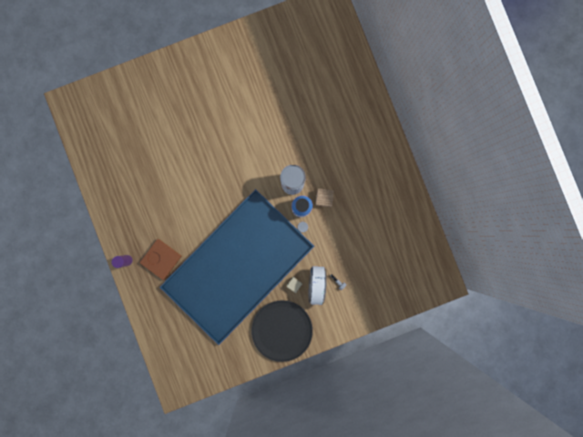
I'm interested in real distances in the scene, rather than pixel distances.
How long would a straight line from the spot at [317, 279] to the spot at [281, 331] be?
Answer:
171 millimeters
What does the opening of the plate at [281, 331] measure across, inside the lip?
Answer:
137 millimeters
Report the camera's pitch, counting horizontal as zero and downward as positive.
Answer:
88°
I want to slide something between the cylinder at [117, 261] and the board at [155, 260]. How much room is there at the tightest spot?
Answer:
20 millimeters
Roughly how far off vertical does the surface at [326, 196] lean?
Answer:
90°
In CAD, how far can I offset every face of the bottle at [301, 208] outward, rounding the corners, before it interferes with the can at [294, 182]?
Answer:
11 millimeters
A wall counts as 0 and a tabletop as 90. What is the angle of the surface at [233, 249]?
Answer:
90°
